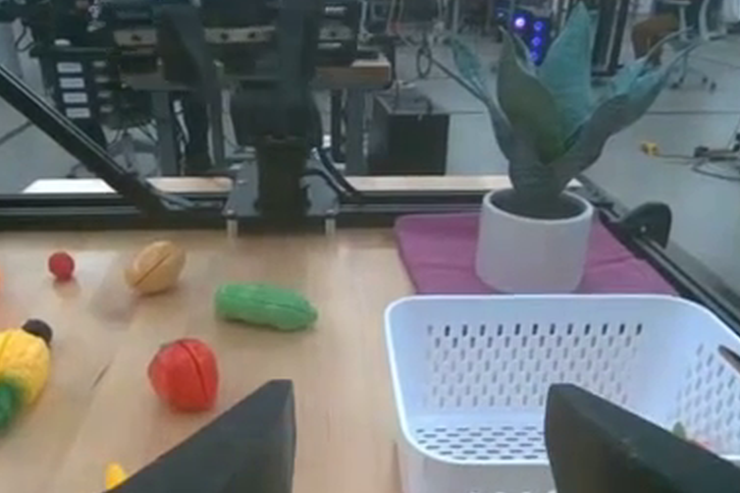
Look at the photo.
[request] Give the lateral move that would center the gripper on the cucumber. (in cm) Round it. Say it as you would aloud.
[reply] Left nine centimetres.
[request] How far is the cucumber beyond where the jaws currently end, along the gripper axis? (in cm) Round it. Say it as you would aloud.
[reply] Forty centimetres.
